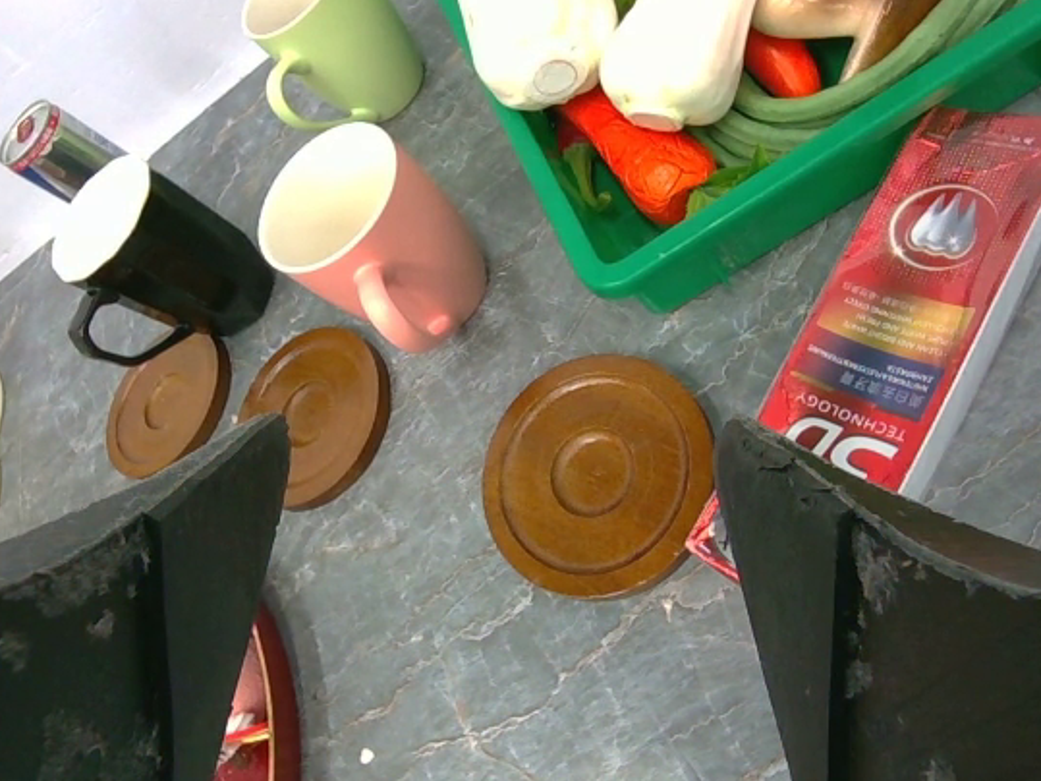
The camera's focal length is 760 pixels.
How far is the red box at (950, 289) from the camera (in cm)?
25.5
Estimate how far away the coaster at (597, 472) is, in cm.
33.6
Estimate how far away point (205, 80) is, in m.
0.681
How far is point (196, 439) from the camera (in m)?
0.481
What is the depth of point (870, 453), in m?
0.253
